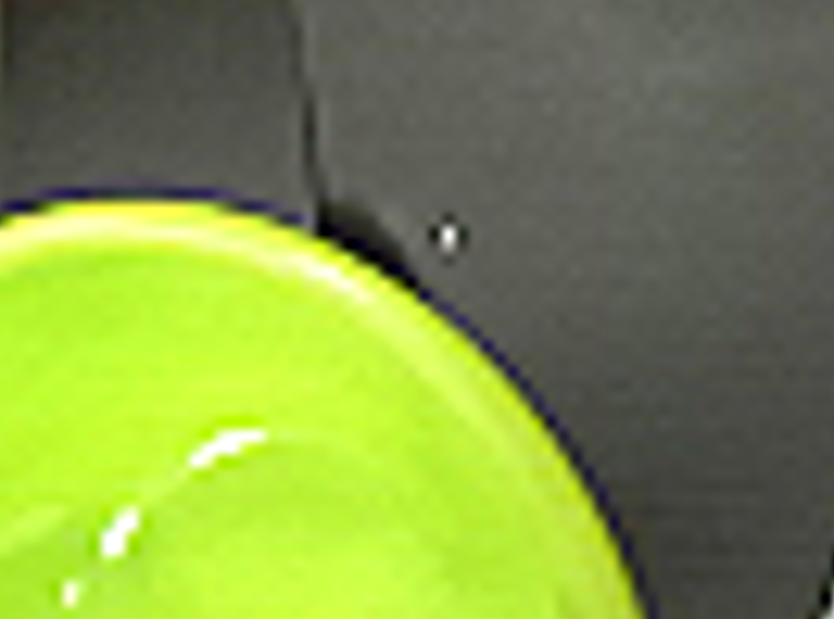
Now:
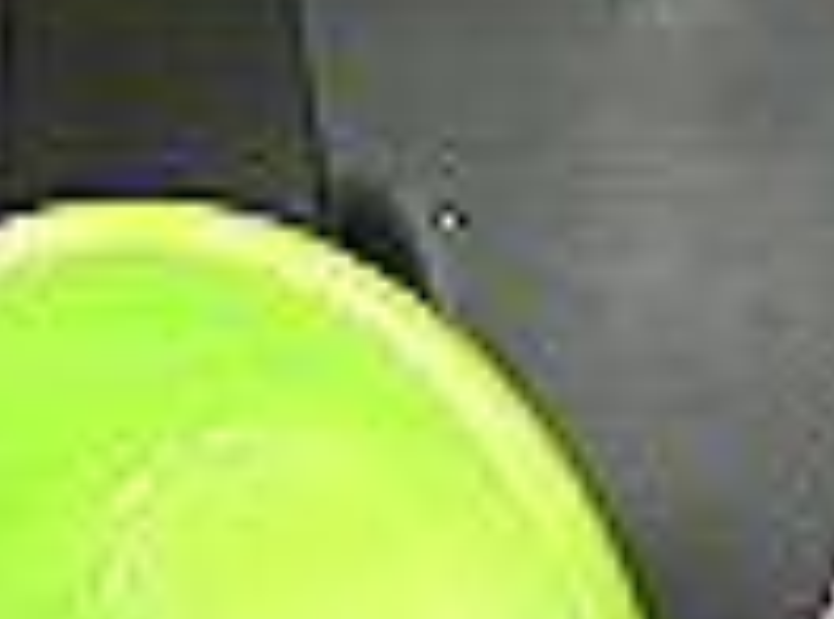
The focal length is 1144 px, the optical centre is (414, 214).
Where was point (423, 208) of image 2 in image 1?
[423, 221]
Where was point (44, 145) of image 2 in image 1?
[41, 154]
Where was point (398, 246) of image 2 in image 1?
[397, 253]
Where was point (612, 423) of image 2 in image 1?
[610, 432]
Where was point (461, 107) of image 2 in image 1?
[458, 118]
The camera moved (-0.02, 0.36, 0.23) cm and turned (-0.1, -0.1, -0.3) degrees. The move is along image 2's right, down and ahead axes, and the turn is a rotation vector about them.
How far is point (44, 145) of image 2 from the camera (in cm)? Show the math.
In image 1: (41, 154)
Lens distortion: small
With the camera's turn undone = (41, 154) rotated by (0.1, 0.1, 0.3) degrees = (43, 150)
Parallax in y = 150 - 145 = 5 px, too small to triangulate
Depth ≈ 55.5 cm
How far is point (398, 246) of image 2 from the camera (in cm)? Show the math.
In image 1: (397, 253)
Lens distortion: small
With the camera's turn undone = (397, 253) rotated by (0.1, 0.1, 0.3) degrees = (399, 251)
Parallax in y = 251 - 246 = 5 px, too small to triangulate
Depth ≈ 43.8 cm
